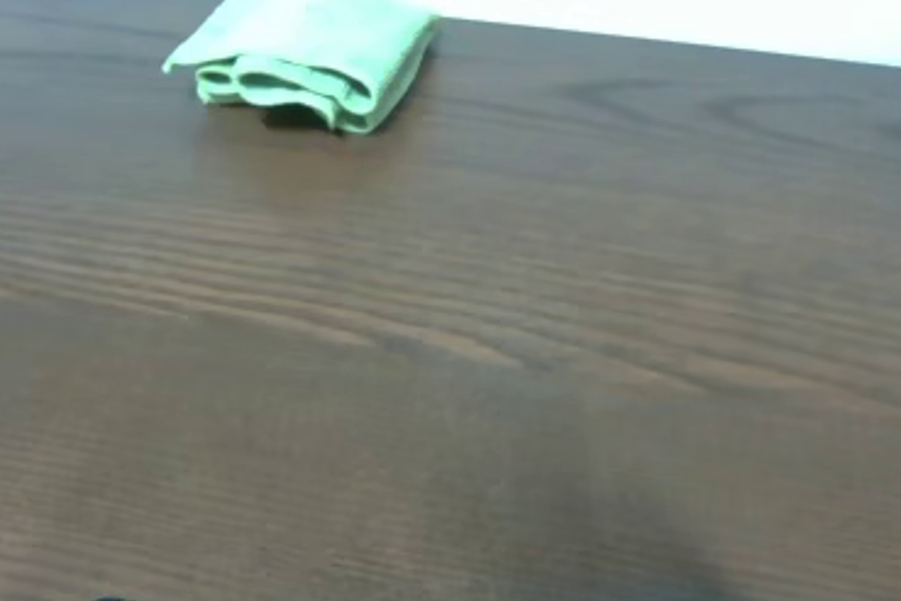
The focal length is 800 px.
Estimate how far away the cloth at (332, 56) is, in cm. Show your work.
Real size ≈ 12.8 cm
Opposite edges: (199, 29), (414, 74)
Size in the image = √((414 - 199)² + (74 - 29)²) = 220 px
Distance from the camera = focal length · real size / size in the image = 800 · 12.8 / 220 = 46.5 cm
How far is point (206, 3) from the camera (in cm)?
57.7
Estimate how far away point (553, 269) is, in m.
0.370
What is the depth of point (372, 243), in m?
0.379
